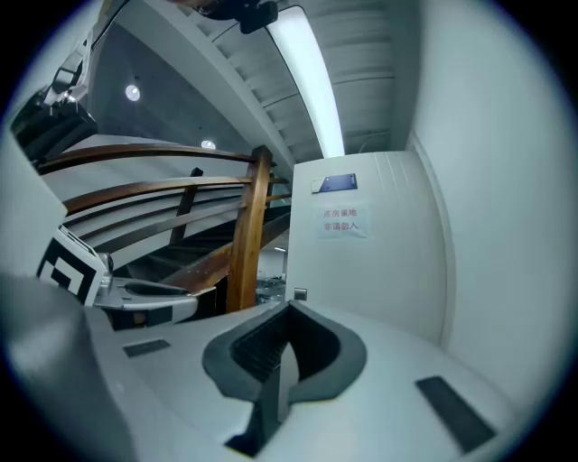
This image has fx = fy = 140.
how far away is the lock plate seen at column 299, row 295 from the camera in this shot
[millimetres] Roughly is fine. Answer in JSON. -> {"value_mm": 694}
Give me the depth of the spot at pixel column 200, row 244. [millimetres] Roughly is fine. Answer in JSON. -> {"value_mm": 1146}
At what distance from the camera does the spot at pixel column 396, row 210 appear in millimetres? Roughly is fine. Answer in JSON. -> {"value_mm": 593}
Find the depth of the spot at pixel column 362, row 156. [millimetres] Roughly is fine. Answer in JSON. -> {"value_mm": 734}
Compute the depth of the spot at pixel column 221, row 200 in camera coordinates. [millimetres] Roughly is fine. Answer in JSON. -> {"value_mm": 2155}
